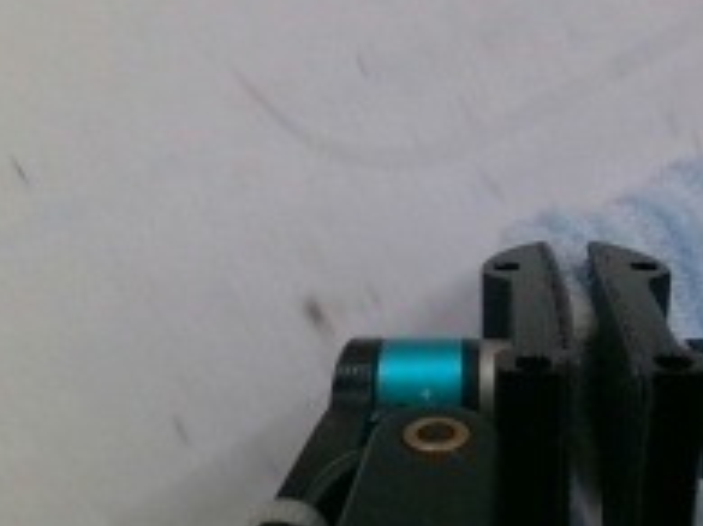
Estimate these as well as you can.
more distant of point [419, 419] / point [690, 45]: point [690, 45]
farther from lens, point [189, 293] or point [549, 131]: point [549, 131]
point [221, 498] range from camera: 114 mm
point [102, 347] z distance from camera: 128 mm
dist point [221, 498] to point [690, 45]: 140 mm
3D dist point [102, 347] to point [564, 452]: 78 mm
